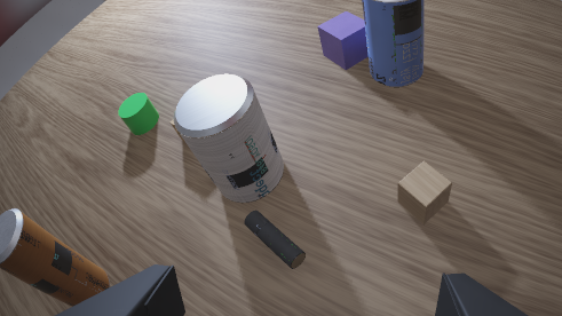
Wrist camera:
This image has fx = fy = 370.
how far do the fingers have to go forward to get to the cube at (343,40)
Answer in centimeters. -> 36.9
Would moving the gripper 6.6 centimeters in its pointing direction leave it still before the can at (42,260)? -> yes
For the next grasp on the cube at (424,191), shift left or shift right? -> right
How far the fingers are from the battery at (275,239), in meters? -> 0.224
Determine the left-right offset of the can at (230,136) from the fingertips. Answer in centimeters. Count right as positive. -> -7.9
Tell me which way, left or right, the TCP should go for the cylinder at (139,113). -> left
